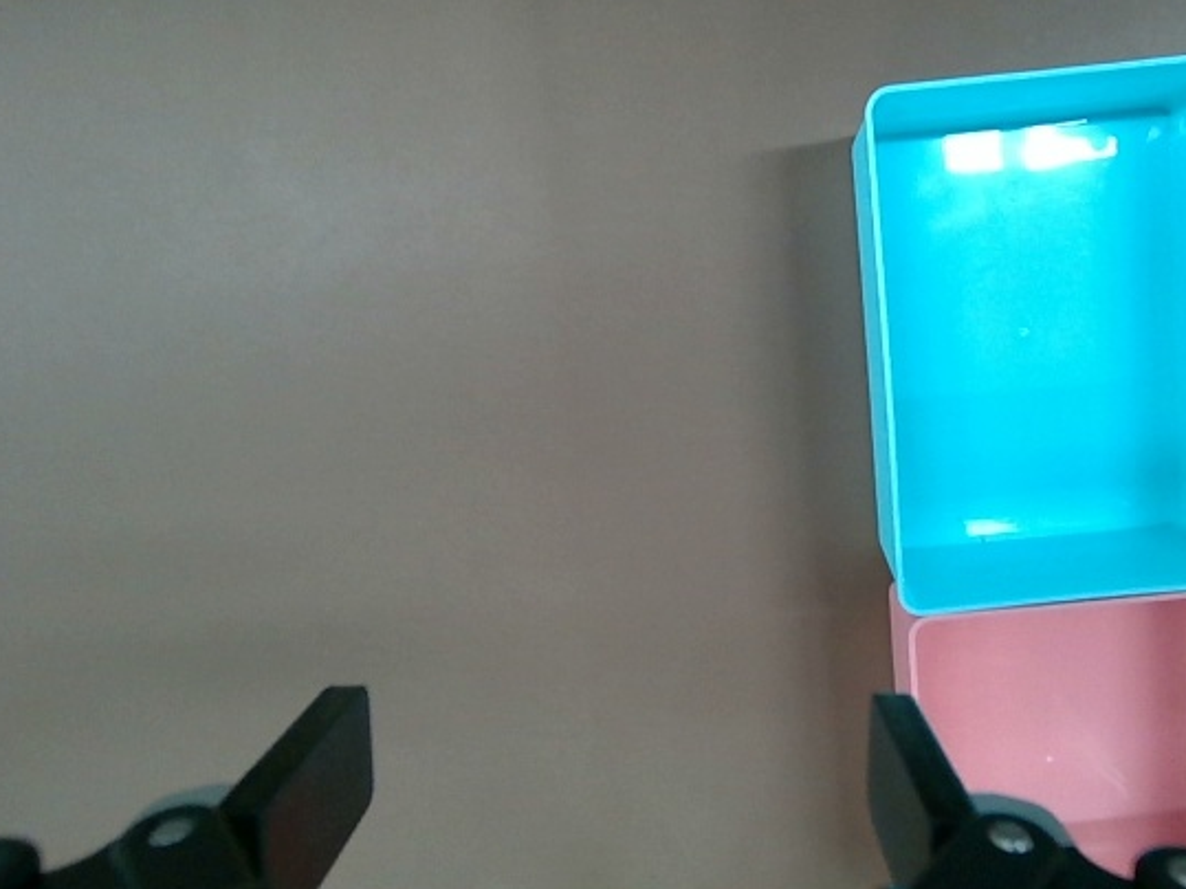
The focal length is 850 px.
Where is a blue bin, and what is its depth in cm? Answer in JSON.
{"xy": [1070, 227], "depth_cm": 59.4}
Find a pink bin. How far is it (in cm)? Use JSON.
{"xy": [1134, 716], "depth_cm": 63.1}
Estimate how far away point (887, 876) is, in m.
0.65
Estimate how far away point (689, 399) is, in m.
0.61
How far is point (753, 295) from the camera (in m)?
0.60
